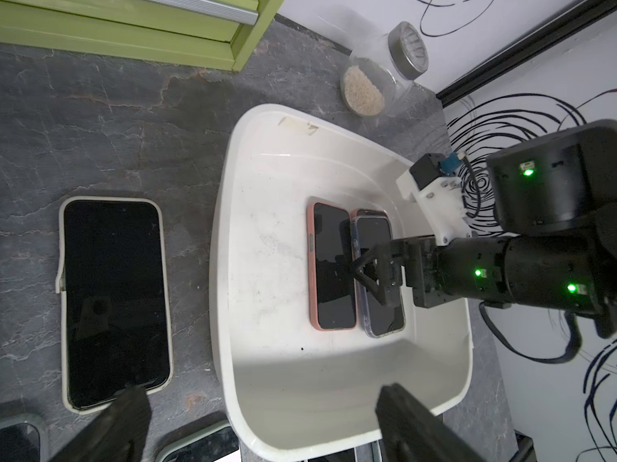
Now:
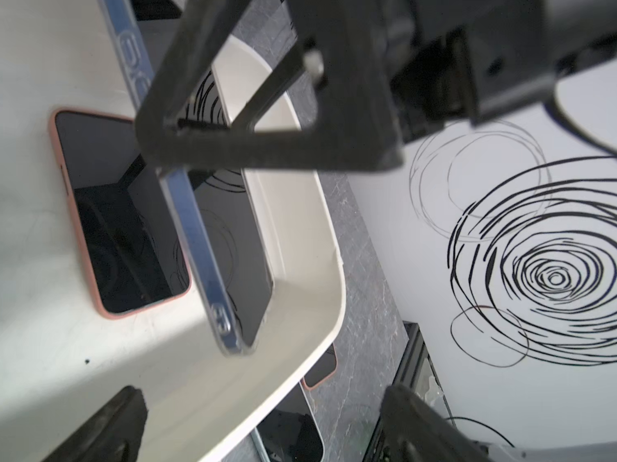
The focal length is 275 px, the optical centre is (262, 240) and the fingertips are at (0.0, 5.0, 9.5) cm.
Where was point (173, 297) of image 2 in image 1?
[345, 328]
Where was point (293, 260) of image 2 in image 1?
[426, 332]
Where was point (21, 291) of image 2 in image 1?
[285, 298]
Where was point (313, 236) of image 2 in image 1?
[450, 319]
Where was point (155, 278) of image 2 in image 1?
[340, 313]
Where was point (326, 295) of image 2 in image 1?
[453, 368]
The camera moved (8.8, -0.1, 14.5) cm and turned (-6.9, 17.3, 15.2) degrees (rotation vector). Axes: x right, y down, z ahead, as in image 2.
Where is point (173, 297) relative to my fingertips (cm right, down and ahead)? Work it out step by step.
Match in image 1: (345, 328)
Lens distortion: small
Without the rotation = (345, 328) rotated by (6.9, -17.3, -15.2) degrees = (274, 277)
Disparity in x = 274 - 173 = 101 px
Pixels from centre = 274 - 262 = 12 px
Depth = (focal length · move right - pixels from centre · move ahead) / disparity = (275 · 8.8 - 12 · 14.5) / 101 = (2420 - 174) / 101 = 2246 / 101 = 22.2 cm
Right of the camera ≈ -7.2 cm
Down from the camera ≈ 4.4 cm
Offset = (right, down, depth) - fingertips = (-7.2, 4.4, 22.2) - (0.0, 5.0, 9.5) = (-7.2, -0.6, 12.7) cm
Between the fingers? no
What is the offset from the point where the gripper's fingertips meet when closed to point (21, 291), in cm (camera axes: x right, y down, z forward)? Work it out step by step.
Match in image 1: (285, 298)
Lens distortion: small
Without the rotation = (285, 298) rotated by (6.9, -17.3, -15.2) degrees = (212, 268)
Disparity in x = 212 - 21 = 191 px
Pixels from centre = 212 - 262 = -50 px
Depth = (focal length · move right - pixels from centre · move ahead) / disparity = (275 · 8.8 - (-50) · 14.5) / 191 = (2420 - (-725)) / 191 = 3145 / 191 = 16.5 cm
Right of the camera ≈ -14.5 cm
Down from the camera ≈ 2.8 cm
Offset = (right, down, depth) - fingertips = (-14.5, 2.8, 16.5) - (0.0, 5.0, 9.5) = (-14.5, -2.2, 7.0) cm
Between the fingers? no
